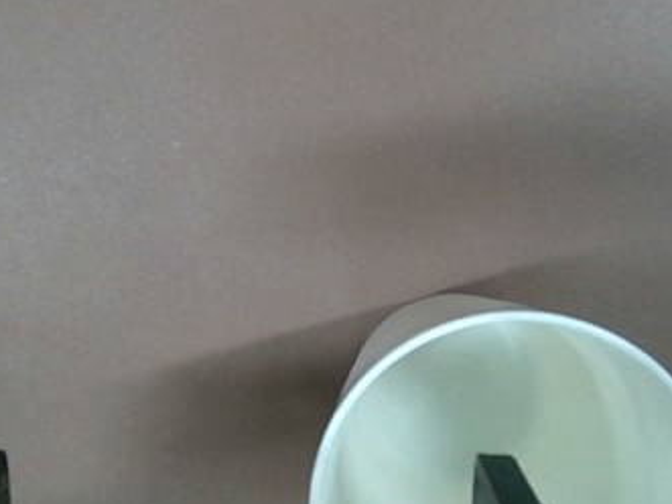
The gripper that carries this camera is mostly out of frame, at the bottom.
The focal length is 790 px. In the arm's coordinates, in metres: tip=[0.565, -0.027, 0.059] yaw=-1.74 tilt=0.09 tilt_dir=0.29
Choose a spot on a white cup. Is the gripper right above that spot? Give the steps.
White cup: at (457, 379)
Where the gripper would land: (265, 411)
Offset right in the picture ≈ 0.055 m
Offset up in the picture ≈ 0.009 m
Picture right, in the arm's axes = (cos(yaw), sin(yaw)) = (cos(-1.74), sin(-1.74)) = (-0.168, -0.986)
Picture up, in the arm's axes = (-sin(yaw), cos(yaw)) = (0.986, -0.168)
Move = offset right × picture right + offset up × picture up = 0.055 × (-0.168, -0.986) + 0.009 × (0.986, -0.168) = (0.000, -0.056) m
Goal = tip + move = (0.565, -0.027) + (0.000, -0.056) = (0.565, -0.083) m
Length of the move = √(0.000² + (-0.056)²) = 0.056 m
Lined up (within 0.02 m)? 0.056 ≥ 0.02, so no
